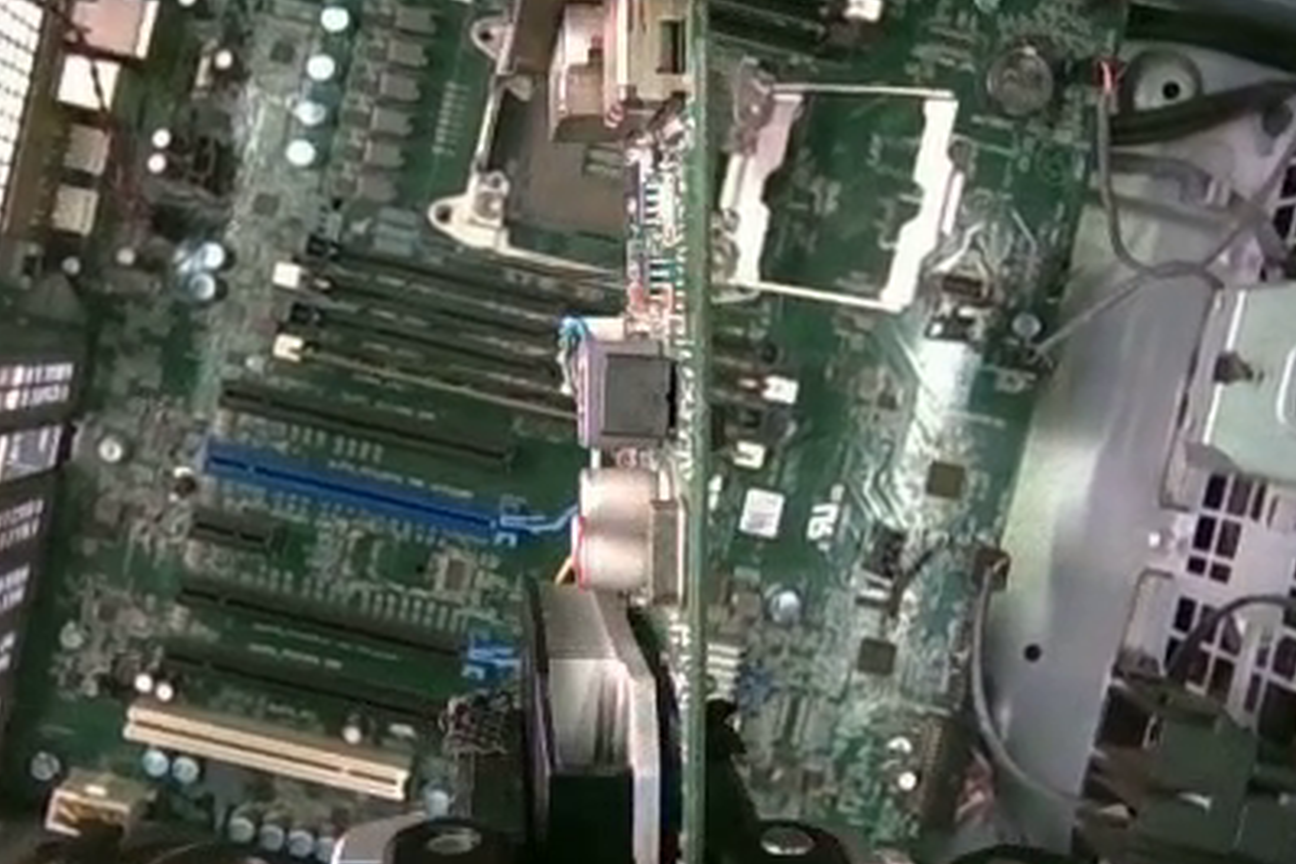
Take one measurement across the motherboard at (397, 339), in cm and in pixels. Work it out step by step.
Actual size ≈ 30.0 cm
Endpoints: (49, 282), (1020, 441)
Size in the image = √((1020 - 49)² + (441 - 282)²) = 984 px
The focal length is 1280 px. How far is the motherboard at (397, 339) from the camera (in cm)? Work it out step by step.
Depth = focal length × actual size / size in the image = 1280 × 30.0 / 984 = 39.0 cm
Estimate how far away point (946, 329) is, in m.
0.389
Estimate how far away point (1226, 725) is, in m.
0.323
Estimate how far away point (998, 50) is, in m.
0.390
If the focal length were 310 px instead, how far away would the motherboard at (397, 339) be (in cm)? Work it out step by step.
Depth = focal length × actual size / size in the image = 310 × 30.0 / 984 = 9.5 cm
